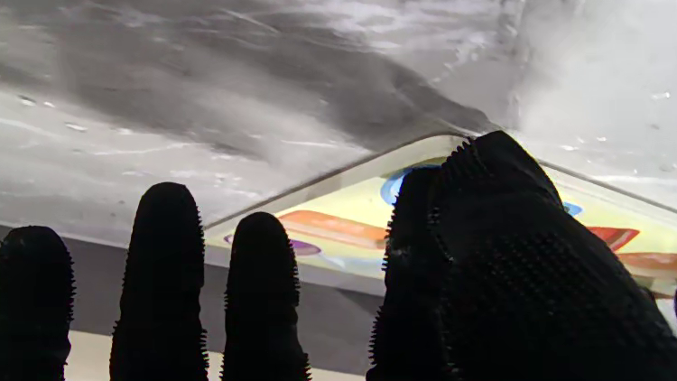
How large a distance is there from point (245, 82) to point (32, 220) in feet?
0.807

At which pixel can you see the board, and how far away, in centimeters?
(602,193), 14.2 centimeters

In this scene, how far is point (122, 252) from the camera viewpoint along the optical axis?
34.1 centimetres

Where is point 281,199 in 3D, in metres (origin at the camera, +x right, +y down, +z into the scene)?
(-0.021, 0.003, 0.172)

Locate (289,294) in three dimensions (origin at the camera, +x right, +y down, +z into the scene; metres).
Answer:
(-0.011, 0.023, 0.111)

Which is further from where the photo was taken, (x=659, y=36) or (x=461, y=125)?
(x=461, y=125)

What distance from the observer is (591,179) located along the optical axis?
137 millimetres

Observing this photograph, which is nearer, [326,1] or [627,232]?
[326,1]

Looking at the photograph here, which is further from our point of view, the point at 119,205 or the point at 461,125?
the point at 119,205

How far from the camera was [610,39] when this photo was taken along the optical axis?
0.265 feet

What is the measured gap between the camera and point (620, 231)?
6.43 inches

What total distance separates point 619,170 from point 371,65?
0.245 ft

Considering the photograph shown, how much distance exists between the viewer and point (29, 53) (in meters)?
0.092

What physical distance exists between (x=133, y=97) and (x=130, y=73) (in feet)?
0.041

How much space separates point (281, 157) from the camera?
14.0 cm

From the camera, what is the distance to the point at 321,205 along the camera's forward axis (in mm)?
168

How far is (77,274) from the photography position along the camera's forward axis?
325 mm
